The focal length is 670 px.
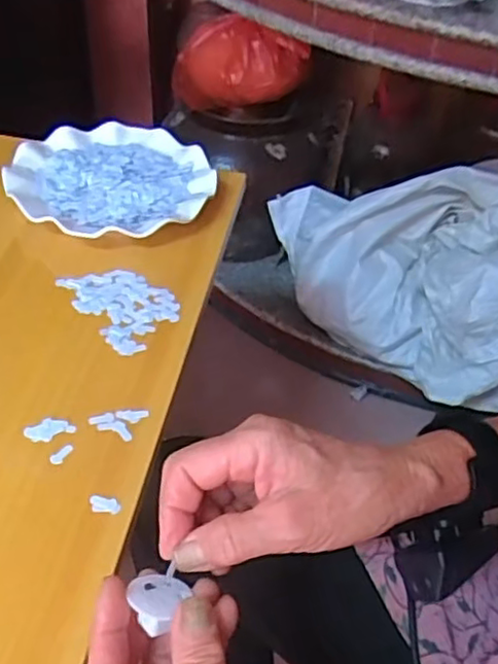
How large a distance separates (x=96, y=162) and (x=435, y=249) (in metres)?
0.640

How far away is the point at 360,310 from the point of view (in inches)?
41.59

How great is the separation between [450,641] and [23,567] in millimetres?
278

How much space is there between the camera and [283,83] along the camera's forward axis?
114.8cm

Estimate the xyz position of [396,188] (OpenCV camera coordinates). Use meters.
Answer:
(0.229, -0.214, 1.063)

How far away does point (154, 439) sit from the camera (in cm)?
43.3

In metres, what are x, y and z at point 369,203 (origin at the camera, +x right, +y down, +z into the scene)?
(0.189, -0.193, 1.068)

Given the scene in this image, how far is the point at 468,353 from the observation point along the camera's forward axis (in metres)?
0.999

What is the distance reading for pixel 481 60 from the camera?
32.10 inches

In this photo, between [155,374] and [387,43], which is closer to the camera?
[155,374]

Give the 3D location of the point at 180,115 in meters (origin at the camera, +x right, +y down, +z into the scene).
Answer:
(-0.118, -0.367, 1.232)

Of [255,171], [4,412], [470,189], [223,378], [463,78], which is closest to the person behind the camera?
[4,412]

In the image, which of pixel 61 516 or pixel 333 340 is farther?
pixel 333 340

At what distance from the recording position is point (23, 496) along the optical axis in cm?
39.5

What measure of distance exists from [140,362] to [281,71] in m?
0.782

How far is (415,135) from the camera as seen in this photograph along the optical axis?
1325mm

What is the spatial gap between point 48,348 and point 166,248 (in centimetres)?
15.7

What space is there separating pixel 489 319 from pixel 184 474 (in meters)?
0.758

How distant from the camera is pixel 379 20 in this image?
837mm

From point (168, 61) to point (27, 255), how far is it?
0.849m

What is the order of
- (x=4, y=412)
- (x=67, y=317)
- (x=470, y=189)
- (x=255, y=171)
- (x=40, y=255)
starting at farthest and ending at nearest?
(x=255, y=171)
(x=470, y=189)
(x=40, y=255)
(x=67, y=317)
(x=4, y=412)

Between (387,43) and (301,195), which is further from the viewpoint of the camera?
(301,195)

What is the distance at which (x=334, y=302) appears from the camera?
3.568ft
